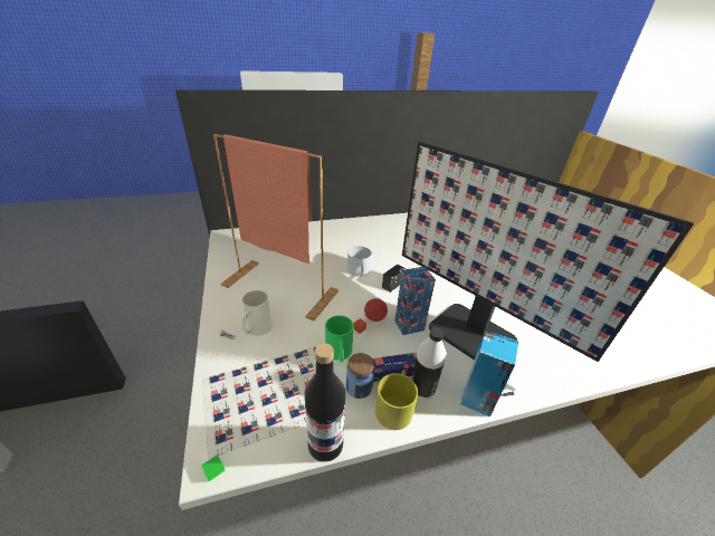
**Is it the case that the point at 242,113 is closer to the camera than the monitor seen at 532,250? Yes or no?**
no

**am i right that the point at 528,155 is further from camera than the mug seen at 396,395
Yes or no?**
yes

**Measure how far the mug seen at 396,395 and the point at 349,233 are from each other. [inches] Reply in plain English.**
Around 31.3 in, point to point.

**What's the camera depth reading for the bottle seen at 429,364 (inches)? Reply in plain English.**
Around 30.3 in.

